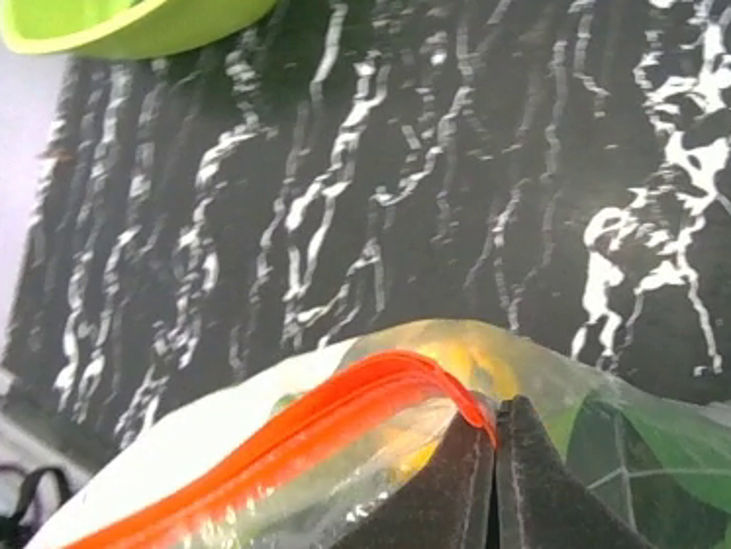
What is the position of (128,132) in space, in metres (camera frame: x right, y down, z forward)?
(-0.177, -0.108, 0.693)

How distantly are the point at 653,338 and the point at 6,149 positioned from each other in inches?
24.99

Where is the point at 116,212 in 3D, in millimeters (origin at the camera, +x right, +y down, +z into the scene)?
(-184, -46, 686)

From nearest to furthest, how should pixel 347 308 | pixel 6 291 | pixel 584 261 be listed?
pixel 584 261
pixel 347 308
pixel 6 291

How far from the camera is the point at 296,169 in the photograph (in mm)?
536

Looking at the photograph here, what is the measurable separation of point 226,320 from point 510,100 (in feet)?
0.795

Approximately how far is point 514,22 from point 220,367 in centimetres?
28.2

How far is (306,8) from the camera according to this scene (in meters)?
0.554

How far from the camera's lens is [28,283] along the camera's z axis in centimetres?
77.6

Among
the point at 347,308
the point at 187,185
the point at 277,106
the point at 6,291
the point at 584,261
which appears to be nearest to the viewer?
the point at 584,261

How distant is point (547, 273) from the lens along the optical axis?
15.27 inches

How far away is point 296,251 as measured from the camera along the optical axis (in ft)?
1.712

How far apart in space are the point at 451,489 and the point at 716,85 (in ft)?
0.970

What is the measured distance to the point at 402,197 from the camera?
0.465 meters

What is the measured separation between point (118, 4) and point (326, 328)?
0.364 meters

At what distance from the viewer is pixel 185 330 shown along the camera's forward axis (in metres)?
0.595

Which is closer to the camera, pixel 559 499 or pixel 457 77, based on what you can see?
pixel 559 499

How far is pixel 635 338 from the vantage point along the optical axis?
349mm

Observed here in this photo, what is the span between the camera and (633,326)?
0.350 meters

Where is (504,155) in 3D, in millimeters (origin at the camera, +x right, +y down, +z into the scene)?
(70, -59, 418)

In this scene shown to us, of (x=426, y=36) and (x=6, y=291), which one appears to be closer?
(x=426, y=36)

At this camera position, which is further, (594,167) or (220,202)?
(220,202)

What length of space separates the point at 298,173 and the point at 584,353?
0.236 metres
